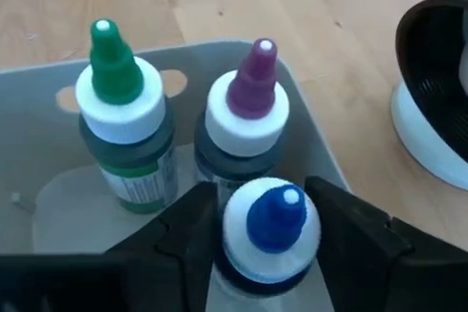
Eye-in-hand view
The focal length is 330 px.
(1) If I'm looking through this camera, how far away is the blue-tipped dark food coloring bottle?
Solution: 8cm
